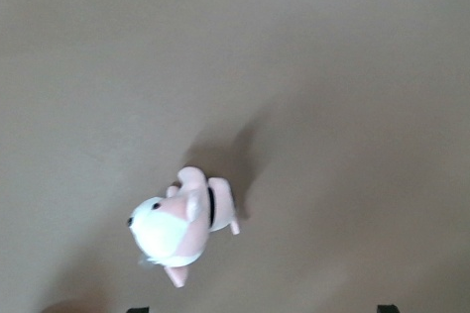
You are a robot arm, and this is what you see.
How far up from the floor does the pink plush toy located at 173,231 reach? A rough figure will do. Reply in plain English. Its top is 17 cm up.
